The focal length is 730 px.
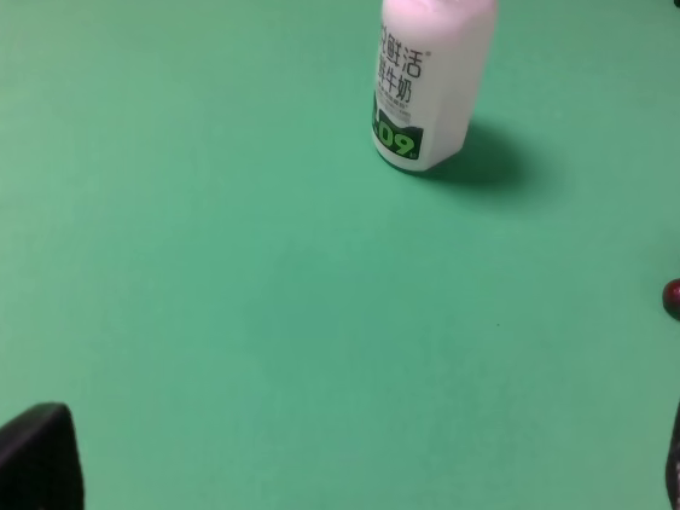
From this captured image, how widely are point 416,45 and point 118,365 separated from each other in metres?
0.215

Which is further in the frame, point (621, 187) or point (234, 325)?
point (621, 187)

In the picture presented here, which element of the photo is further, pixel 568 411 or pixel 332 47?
pixel 332 47

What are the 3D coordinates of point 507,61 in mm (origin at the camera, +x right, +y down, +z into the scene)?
(112, -129, 493)

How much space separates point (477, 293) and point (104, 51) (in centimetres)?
28.5

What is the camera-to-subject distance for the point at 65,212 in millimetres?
414

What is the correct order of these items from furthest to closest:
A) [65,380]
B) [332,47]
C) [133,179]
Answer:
[332,47] > [133,179] > [65,380]

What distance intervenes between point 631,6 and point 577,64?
78 millimetres

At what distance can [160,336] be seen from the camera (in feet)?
1.231

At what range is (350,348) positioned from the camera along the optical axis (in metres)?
0.376

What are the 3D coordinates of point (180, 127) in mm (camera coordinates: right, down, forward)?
(-97, -77, 449)

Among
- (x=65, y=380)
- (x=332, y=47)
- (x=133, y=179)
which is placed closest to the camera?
(x=65, y=380)

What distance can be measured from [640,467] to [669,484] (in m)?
0.251

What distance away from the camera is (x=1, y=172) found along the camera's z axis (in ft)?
1.399

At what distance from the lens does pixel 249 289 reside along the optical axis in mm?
392

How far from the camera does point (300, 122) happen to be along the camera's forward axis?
17.94 inches

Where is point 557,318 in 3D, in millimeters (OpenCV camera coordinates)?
(116, 34, 391)

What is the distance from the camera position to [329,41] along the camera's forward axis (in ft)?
1.625

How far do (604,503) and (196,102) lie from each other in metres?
0.323

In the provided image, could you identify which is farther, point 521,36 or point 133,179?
point 521,36

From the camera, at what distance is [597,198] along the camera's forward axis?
0.435 m

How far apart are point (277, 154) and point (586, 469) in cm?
24.3

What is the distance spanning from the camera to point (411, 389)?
0.365 meters
